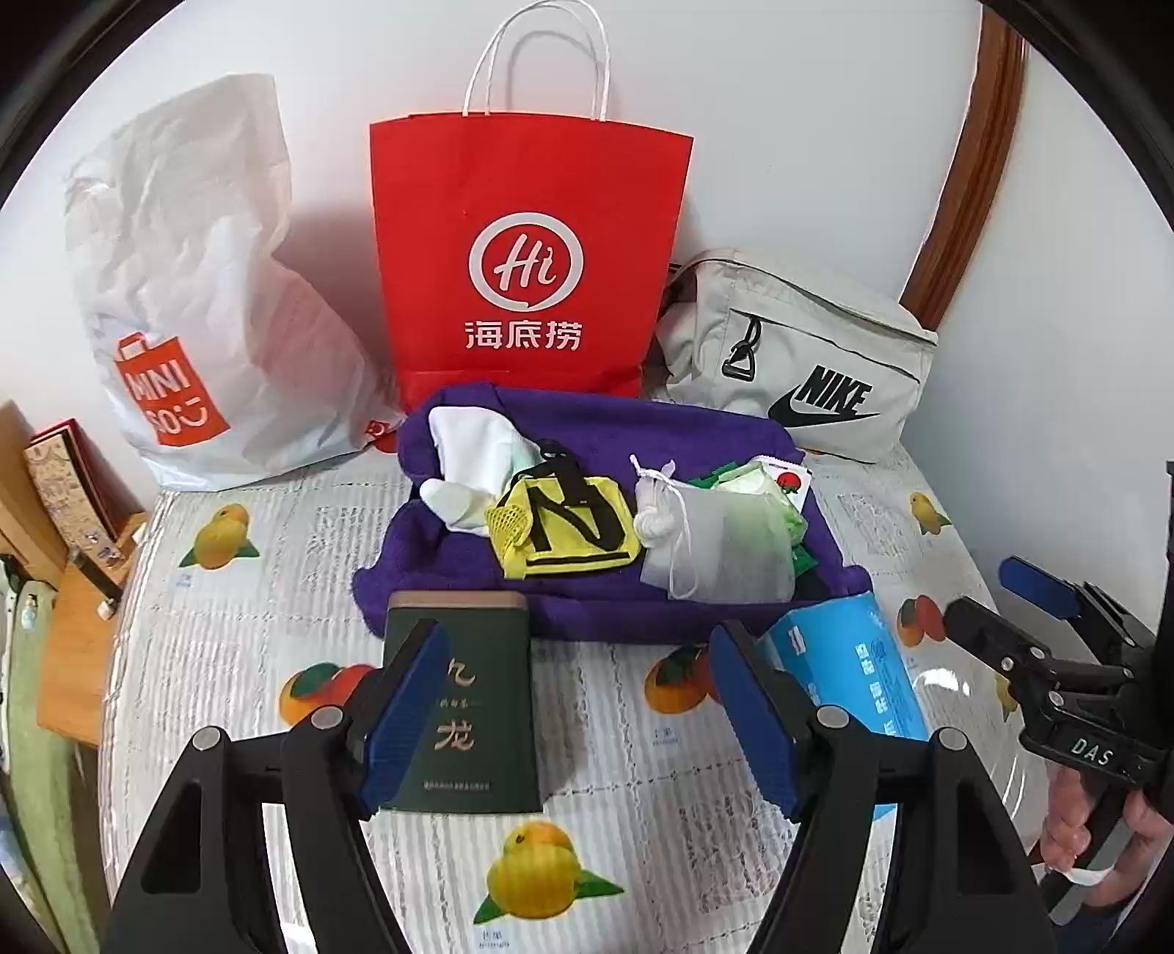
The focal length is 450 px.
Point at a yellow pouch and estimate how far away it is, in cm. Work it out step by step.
Pixel: (573, 529)
Endpoints: (486, 527), (630, 502)
Size in the image = √((630 - 486)² + (527 - 502)²) = 146 px
True size ≈ 10.1 cm
Depth = focal length × true size / size in the image = 450 × 10.1 / 146 = 31.1 cm
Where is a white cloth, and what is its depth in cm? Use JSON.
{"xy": [470, 470], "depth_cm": 32.0}
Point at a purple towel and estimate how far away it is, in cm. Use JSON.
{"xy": [588, 434], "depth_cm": 40.7}
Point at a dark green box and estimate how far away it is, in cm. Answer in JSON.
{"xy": [461, 705], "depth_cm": 19.8}
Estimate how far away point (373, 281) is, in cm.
37.3
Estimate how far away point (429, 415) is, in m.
0.341
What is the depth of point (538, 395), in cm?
38.8
